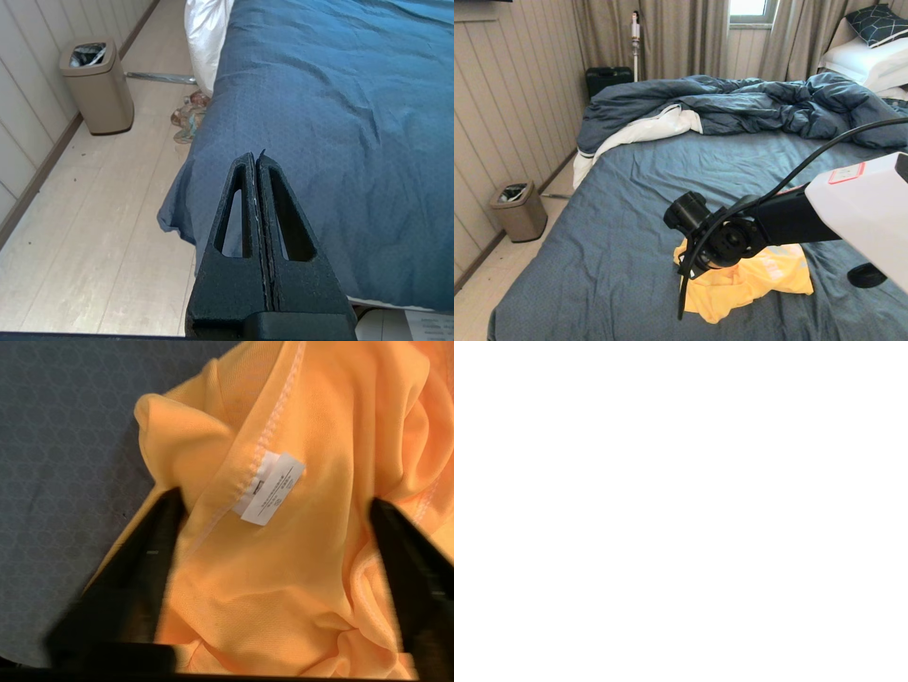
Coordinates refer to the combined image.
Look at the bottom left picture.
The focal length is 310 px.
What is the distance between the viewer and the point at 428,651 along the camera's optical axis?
2.91 inches

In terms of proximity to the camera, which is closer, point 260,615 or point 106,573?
point 106,573

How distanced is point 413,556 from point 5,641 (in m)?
0.18

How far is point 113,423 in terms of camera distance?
13.4cm

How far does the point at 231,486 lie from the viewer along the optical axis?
0.10m

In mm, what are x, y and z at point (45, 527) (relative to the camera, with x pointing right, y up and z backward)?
(-78, -7, -139)

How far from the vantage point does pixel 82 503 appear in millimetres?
138

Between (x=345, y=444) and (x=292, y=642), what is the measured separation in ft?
0.29

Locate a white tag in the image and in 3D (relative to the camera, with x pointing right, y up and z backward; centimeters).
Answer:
[271,488], at (1.5, 0.8, -10.0)

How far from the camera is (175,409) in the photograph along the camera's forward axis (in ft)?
0.32

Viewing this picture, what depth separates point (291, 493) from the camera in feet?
0.35

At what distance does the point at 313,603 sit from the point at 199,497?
0.229 ft

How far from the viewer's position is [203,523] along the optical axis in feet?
0.34

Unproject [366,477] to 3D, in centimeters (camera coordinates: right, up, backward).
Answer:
(5.5, 1.3, -11.5)

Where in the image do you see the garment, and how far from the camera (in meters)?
(306, 578), 0.121 meters

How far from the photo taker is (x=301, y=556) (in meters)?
0.12

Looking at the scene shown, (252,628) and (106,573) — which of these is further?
(252,628)

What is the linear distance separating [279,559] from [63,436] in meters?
0.10

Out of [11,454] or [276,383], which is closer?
[276,383]
